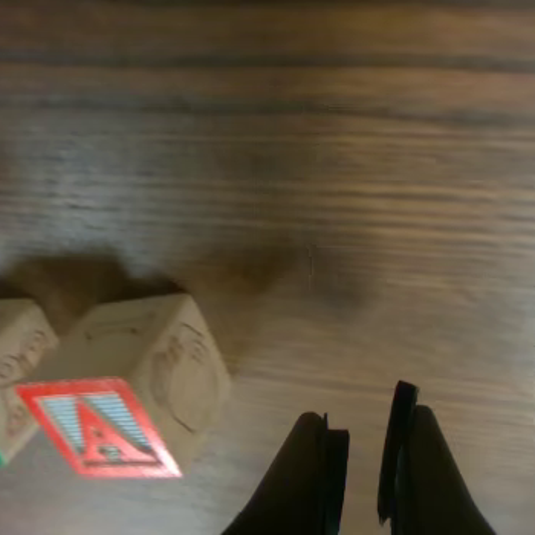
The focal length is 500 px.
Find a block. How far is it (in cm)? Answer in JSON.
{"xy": [126, 398], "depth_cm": 9.6}
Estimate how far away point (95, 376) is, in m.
0.096
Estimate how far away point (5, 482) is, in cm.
18.8
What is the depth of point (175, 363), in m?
0.110
